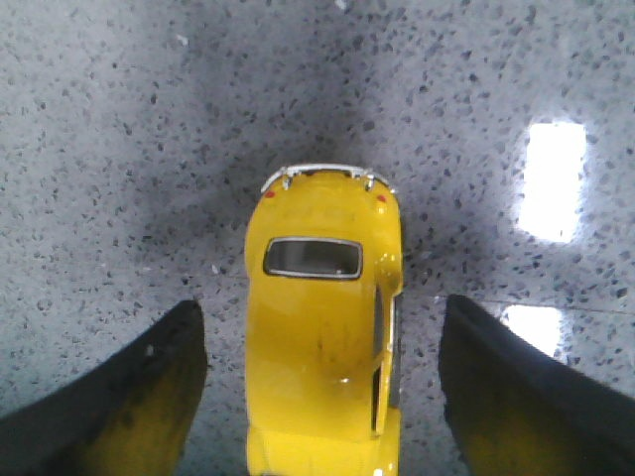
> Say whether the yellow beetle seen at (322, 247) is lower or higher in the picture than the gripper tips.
higher
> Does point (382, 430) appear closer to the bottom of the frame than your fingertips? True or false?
true
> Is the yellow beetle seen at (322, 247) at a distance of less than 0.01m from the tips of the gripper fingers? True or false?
false
